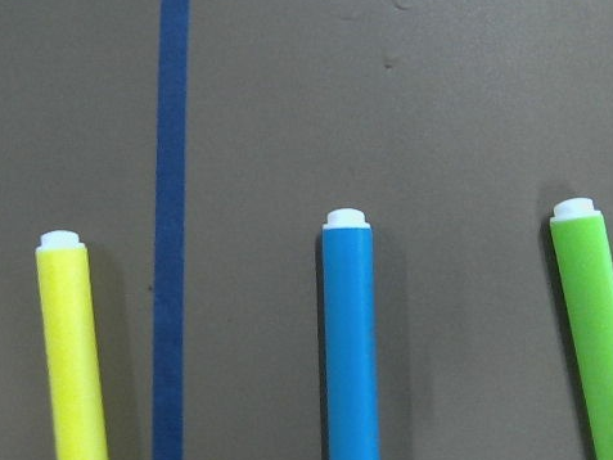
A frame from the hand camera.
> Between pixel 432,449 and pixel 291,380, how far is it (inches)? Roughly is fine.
2 inches.
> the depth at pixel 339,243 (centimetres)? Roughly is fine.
18 centimetres.
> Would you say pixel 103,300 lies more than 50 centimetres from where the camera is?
No.
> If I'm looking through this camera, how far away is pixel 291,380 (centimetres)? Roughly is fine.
19 centimetres.
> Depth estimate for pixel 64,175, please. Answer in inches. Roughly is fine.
8 inches.
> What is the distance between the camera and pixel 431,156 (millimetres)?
197 millimetres.
